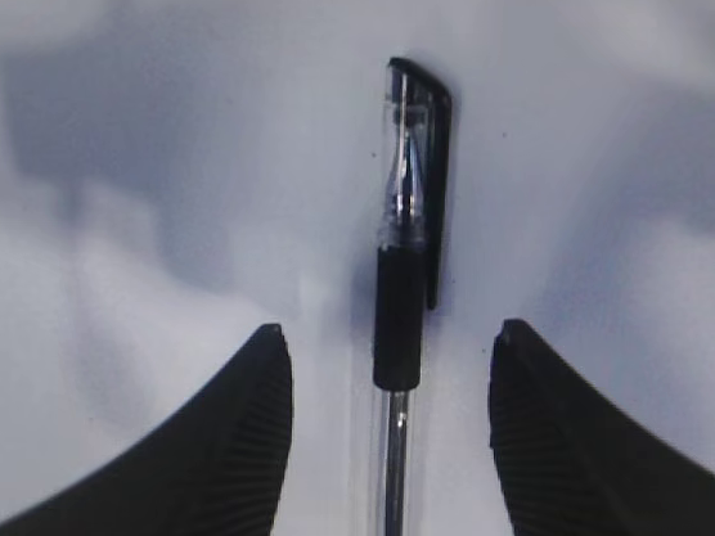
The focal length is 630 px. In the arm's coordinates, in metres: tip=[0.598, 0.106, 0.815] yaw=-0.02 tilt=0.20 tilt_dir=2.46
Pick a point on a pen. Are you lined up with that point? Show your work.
Pen: at (401, 284)
Where the gripper would land: (392, 317)
Offset right in the picture: about 0.002 m
Offset up in the picture: about 0.007 m
Picture right, in the arm's axes = (cos(yaw), sin(yaw)) = (cos(-0.02), sin(-0.02)) = (1.000, -0.020)
Picture up, in the arm's axes = (-sin(yaw), cos(yaw)) = (0.020, 1.000)
Move = offset right * picture right + offset up * picture up = 0.002 * (1.000, -0.020) + 0.007 * (0.020, 1.000) = (0.002, 0.007) m
New position = tip + move = (0.598, 0.106) + (0.002, 0.007) = (0.600, 0.113) m
Distance to move = sqrt(0.002^2 + 0.007^2) = 0.007 m
Lined up (within 0.02 m)? 0.007 < 0.02, so yes
